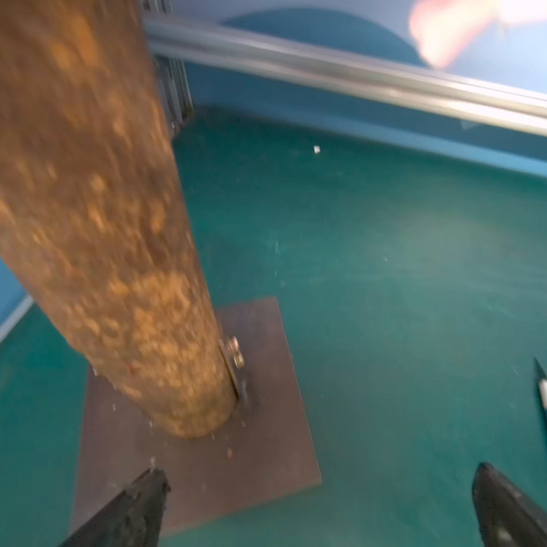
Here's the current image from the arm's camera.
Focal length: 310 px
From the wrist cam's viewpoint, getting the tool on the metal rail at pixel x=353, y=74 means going up.
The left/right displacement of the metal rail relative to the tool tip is 0.038 m right.
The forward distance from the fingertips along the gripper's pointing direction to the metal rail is 0.348 m.
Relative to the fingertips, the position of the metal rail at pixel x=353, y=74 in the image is higher.
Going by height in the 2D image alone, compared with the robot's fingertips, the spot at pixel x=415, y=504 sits lower.
